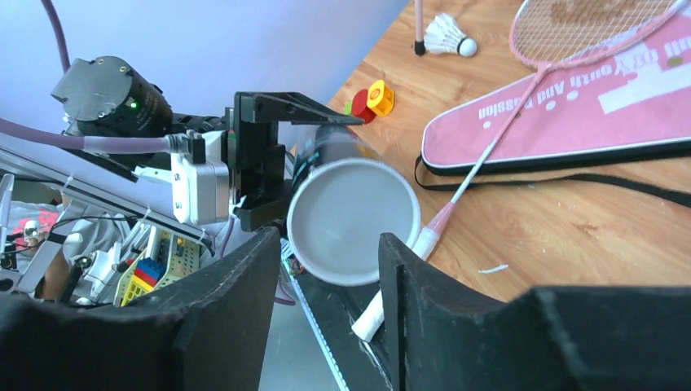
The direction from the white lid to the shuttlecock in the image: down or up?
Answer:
up
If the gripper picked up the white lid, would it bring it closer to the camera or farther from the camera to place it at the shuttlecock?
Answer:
farther
